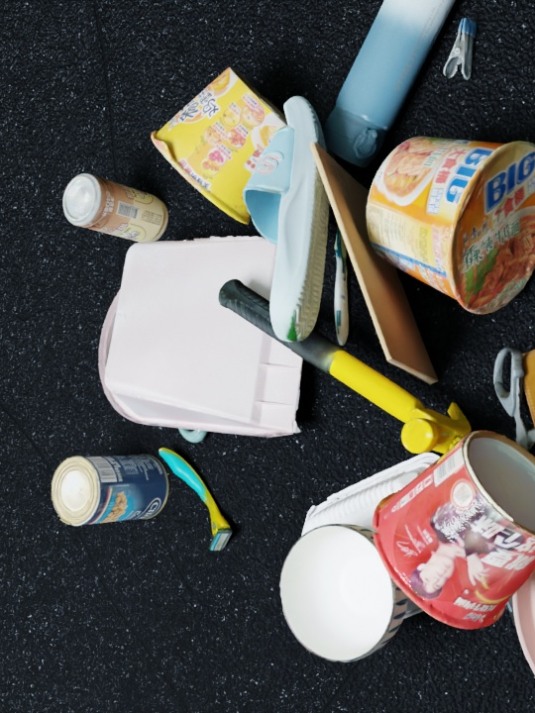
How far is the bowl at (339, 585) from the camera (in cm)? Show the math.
Opposite edges: (304, 534), (373, 653)
Real size ~ 12.2 cm
Size in pixels = sqrt((373 - 304)**2 + (653 - 534)**2) = 138 px
Focal length ~ 910 px
Depth = focal length * real size / size in pixels = 910 * 12.2 / 138 = 80.4 cm
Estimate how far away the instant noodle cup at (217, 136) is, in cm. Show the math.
Opposite edges: (152, 132), (250, 221)
Real size ~ 13.9 cm
Size in pixels = sqrt((250 - 152)**2 + (221 - 132)**2) = 132 px
Depth = focal length * real size / size in pixels = 910 * 13.9 / 132 = 95.8 cm
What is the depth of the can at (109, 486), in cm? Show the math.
Opposite edges: (51, 491), (169, 489)
Real size ~ 13.2 cm
Size in pixels = sqrt((169 - 51)**2 + (491 - 489)**2) = 118 px
Depth = focal length * real size / size in pixels = 910 * 13.2 / 118 = 101.8 cm
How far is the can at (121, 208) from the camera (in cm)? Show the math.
Opposite edges: (62, 195), (167, 222)
Real size ~ 12.4 cm
Size in pixels = sqrt((167 - 62)**2 + (222 - 195)**2) = 108 px
Depth = focal length * real size / size in pixels = 910 * 12.4 / 108 = 104.5 cm
